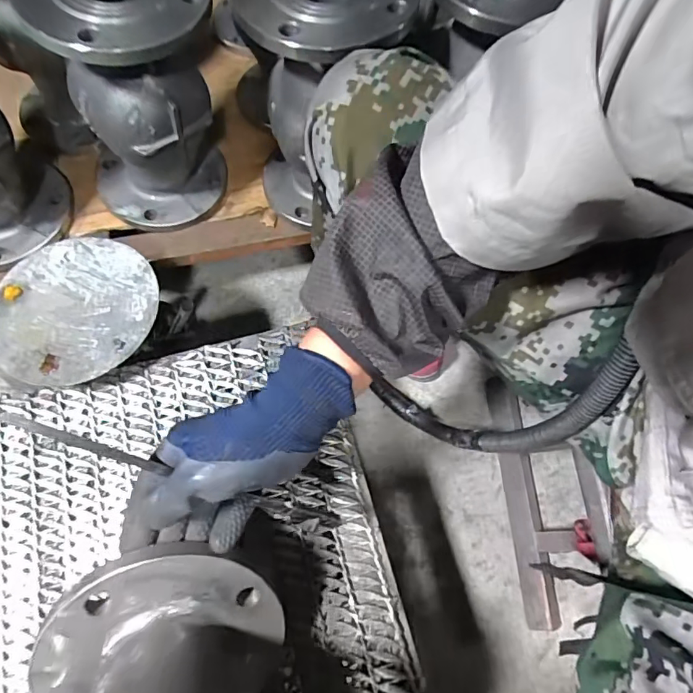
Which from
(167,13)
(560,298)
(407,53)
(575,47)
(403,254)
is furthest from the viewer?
(167,13)

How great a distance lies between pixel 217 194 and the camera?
659 mm

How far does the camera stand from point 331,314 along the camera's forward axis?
0.913ft

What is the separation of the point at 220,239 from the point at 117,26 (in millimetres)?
278

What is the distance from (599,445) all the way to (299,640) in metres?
0.32

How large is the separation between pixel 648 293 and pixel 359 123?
0.710ft

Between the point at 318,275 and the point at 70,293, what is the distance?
339 mm

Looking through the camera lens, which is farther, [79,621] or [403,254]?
[79,621]

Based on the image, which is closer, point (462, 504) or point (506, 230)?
point (506, 230)

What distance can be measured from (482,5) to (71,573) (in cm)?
65.3

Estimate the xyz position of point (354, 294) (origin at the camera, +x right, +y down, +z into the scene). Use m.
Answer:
(0.004, -0.030, 0.277)

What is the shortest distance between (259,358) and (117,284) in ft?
0.55

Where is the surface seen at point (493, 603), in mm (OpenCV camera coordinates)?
(188, 328, 643)

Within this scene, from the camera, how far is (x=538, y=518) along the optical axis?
2.140 ft

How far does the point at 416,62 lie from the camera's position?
331mm

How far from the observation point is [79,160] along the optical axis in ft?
2.16

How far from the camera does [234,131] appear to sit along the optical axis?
2.369 feet

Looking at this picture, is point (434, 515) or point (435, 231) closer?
point (435, 231)

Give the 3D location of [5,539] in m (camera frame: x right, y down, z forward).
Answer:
(-0.316, 0.178, 0.446)

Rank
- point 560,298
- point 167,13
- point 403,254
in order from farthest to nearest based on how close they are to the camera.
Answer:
point 167,13 > point 560,298 > point 403,254

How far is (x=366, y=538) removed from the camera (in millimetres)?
468

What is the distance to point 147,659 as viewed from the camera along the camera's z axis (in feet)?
1.02

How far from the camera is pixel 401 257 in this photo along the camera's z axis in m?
0.28
